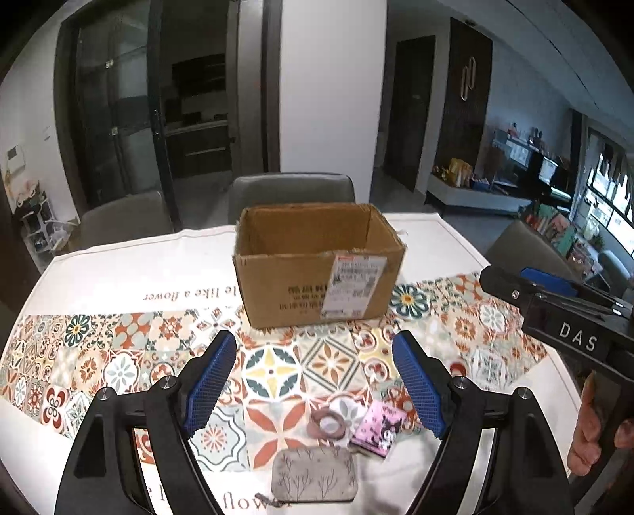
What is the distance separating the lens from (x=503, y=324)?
391mm

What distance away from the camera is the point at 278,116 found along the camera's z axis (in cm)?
112.2

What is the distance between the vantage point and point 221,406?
11.05 inches

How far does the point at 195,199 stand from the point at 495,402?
284.3cm

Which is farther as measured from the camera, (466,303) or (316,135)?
(316,135)

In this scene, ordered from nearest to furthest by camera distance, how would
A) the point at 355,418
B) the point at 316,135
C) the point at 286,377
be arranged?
the point at 355,418 < the point at 286,377 < the point at 316,135

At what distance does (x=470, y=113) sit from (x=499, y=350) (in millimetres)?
2706

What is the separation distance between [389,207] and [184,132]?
271.9cm

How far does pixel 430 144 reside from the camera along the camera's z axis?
2.196 m

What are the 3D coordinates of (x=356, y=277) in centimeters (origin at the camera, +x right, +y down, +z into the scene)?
(5.8, 1.1, 33.3)

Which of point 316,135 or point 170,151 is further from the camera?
point 170,151

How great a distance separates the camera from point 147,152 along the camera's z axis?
114.9cm

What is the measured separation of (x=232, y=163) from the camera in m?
1.459

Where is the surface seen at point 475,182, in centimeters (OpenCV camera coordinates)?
(171.1, -92.3, 205.6)

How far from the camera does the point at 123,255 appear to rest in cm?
52.6

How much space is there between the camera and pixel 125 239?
589 mm

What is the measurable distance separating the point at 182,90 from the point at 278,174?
127.48 inches
